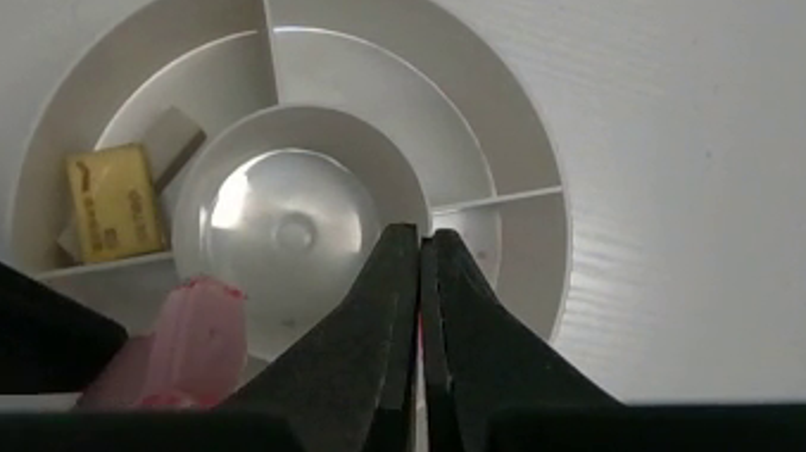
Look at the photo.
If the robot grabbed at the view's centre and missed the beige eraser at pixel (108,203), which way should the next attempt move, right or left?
Left
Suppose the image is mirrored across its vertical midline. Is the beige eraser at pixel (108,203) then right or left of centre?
Right
